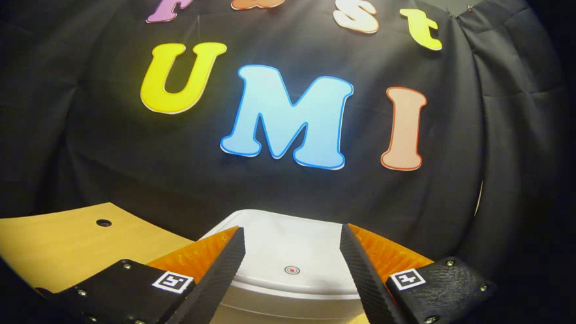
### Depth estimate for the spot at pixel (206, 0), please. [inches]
21.7

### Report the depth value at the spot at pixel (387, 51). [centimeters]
57.0

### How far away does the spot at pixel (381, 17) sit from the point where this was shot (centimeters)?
56.5

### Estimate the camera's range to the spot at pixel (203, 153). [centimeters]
58.5

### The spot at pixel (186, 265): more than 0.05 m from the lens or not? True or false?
true

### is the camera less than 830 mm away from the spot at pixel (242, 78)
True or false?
true

